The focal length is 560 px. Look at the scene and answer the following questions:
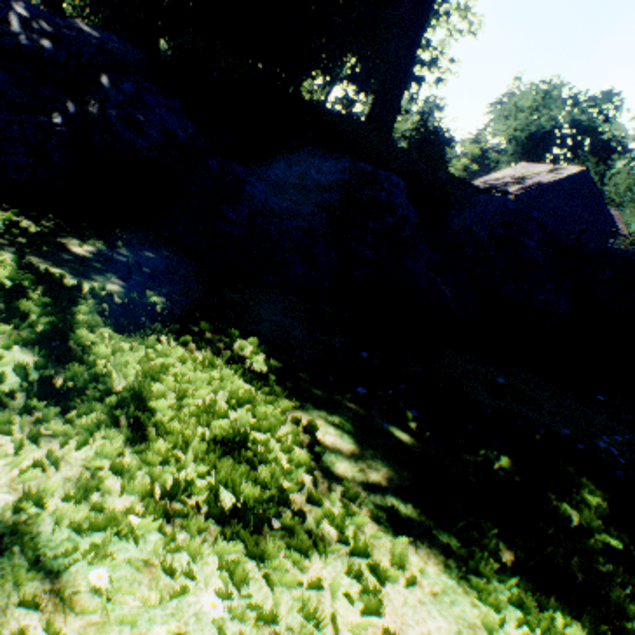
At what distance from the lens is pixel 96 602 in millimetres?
1969

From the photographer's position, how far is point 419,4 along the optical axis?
44.6 feet

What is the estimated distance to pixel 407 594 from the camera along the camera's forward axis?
9.29 feet

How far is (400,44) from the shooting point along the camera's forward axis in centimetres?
1373

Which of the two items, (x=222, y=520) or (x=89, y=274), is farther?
(x=89, y=274)

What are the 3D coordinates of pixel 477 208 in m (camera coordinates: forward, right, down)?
(12.65, 3.39, -2.46)

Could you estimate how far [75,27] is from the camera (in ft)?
31.2

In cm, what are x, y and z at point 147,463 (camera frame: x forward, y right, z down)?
(285, -87, 72)

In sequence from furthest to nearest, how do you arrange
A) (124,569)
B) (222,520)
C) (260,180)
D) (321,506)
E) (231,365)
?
(260,180) > (231,365) > (321,506) > (222,520) > (124,569)

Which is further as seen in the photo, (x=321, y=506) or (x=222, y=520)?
(x=321, y=506)

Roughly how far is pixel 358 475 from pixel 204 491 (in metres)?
1.17

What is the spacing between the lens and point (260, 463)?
10.9 feet

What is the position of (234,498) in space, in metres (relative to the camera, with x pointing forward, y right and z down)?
(2.93, -0.44, 0.88)

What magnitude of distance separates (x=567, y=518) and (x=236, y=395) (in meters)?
2.33

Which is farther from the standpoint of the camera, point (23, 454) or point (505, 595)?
point (505, 595)

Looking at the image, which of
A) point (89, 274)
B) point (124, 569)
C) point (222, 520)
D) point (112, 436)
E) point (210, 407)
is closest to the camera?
point (124, 569)

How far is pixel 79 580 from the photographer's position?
202 cm

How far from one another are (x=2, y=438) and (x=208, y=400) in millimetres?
1446

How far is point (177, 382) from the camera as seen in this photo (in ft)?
12.4

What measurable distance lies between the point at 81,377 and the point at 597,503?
12.4 feet

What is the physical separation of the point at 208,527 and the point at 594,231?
62.3m

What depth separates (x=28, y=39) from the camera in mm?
8053

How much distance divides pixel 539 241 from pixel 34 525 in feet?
41.0
